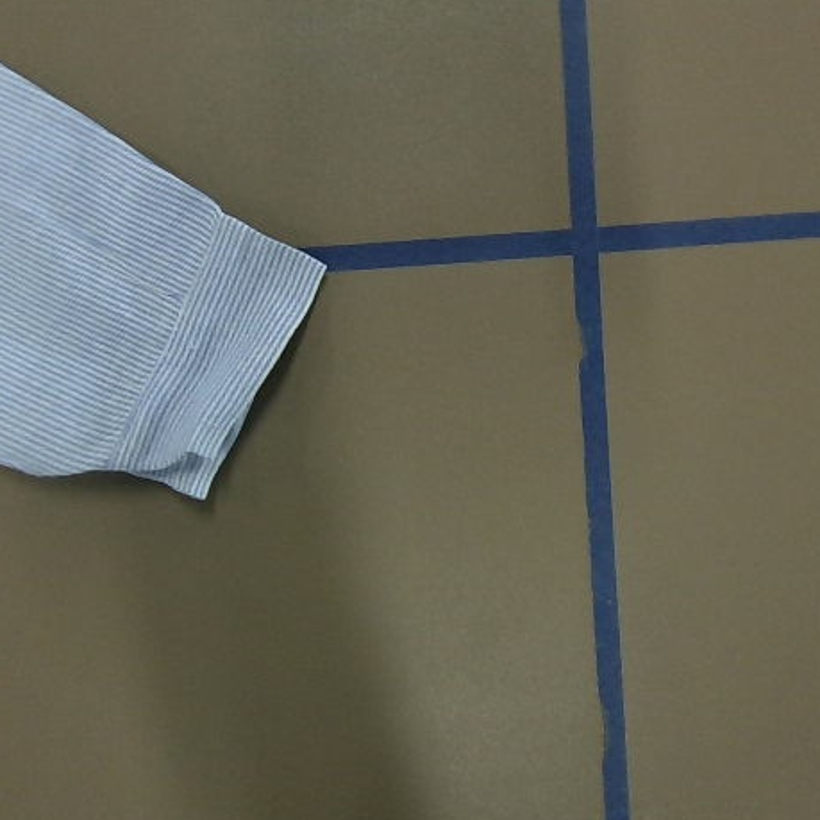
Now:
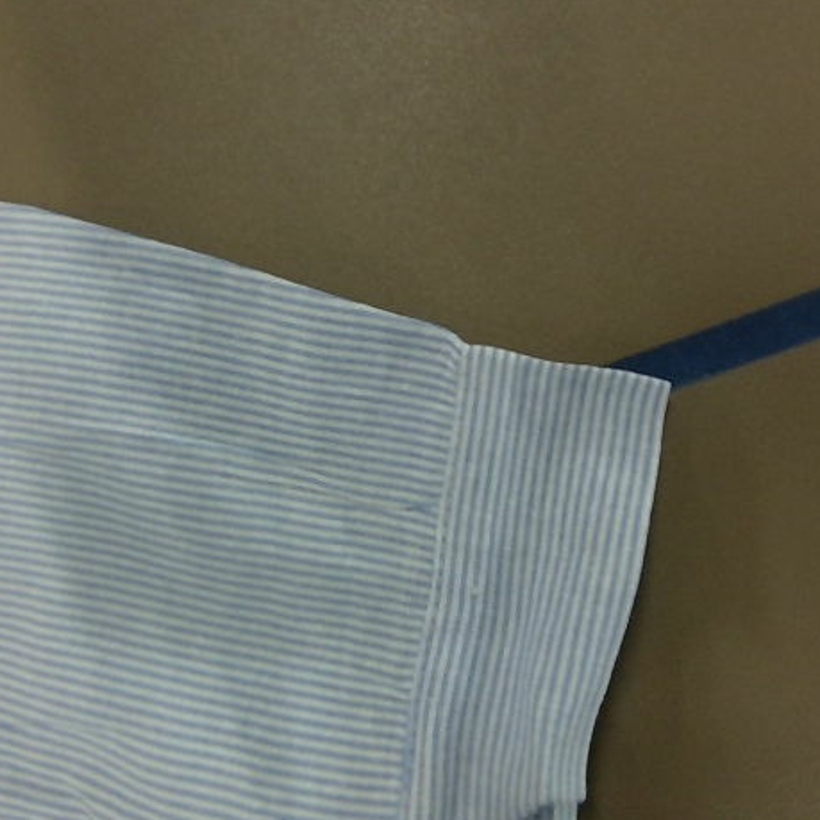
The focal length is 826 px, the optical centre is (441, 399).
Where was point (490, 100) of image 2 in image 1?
[277, 80]
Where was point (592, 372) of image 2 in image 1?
[287, 249]
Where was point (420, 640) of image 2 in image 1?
[155, 365]
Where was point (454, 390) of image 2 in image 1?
[210, 236]
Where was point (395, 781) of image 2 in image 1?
[119, 431]
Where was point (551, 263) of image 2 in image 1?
[286, 183]
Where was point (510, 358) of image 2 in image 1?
[244, 228]
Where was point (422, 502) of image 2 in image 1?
[176, 293]
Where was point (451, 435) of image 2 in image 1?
[202, 260]
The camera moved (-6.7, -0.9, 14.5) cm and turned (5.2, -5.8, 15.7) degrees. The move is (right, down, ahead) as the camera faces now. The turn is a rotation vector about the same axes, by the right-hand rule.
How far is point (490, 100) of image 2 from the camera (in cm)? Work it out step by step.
Same point in image 1: (277, 80)
Lens distortion: small
Corrected for the turn = (277, 80) rotated by (-5.2, 5.8, -15.7) degrees = (299, 210)
Shift in x = 299 - 490 = -191 px
Pixels from centre = 299 - 441 = -142 px
Depth = (focal length × move right - pixels from centre × move ahead) / shift = (826 × (-6.7) - (-142) × 14.5) / (-191) = (-5534.2 - (-2059)) / (-191) = -3475.2 / (-191) = 18.2 cm
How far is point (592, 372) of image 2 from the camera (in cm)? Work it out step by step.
Same point in image 1: (287, 249)
Lens distortion: small
Corrected for the turn = (287, 249) rotated by (-5.2, 5.8, -15.7) degrees = (349, 361)
Shift in x = 349 - 592 = -243 px
Pixels from centre = 349 - 441 = -92 px
Depth = (focal length × move right - pixels from centre × move ahead) / shift = (826 × (-6.7) - (-92) × 14.5) / (-243) = (-5534.2 - (-1334)) / (-243) = -4200.2 / (-243) = 17.3 cm
